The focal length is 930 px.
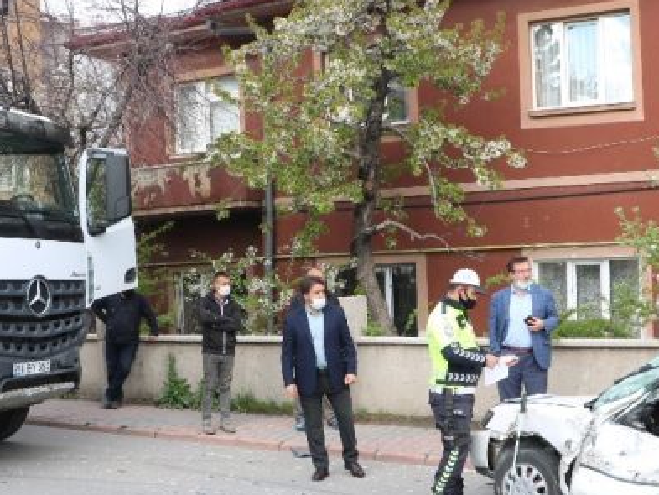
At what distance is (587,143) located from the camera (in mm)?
13023

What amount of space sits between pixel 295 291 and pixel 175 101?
4312 mm

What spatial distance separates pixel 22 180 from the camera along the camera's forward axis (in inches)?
337

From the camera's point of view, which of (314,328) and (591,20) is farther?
(591,20)

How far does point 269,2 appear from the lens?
14623 mm

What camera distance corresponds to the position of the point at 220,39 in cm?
1569

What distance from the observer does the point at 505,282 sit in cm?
1273

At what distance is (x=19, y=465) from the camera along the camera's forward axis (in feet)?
29.2

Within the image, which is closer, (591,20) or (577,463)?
(577,463)

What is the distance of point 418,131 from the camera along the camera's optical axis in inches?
479

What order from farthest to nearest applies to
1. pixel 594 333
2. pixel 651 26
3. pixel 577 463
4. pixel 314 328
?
pixel 651 26 → pixel 594 333 → pixel 314 328 → pixel 577 463

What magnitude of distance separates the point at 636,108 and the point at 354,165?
3988 mm

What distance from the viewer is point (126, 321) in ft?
39.4

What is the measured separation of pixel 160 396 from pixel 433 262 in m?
4.51

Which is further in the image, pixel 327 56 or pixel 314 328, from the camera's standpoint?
pixel 327 56

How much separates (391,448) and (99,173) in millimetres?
4001

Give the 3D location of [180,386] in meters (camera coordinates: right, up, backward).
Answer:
(-1.96, -1.83, -12.15)

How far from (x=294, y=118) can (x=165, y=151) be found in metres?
4.98

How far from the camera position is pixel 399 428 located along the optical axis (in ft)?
33.9

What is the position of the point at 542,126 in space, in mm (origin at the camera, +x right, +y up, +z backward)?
(3060, 1732, -13293)

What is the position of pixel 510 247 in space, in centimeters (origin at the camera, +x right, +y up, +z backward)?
(262, 0, -1336)

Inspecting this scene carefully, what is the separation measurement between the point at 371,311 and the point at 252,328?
5.74 feet

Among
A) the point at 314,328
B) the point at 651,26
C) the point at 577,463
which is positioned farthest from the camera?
the point at 651,26
